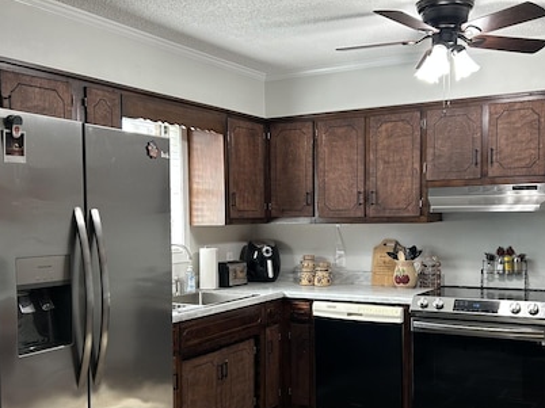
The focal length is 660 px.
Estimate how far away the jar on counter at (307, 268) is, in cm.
484.0
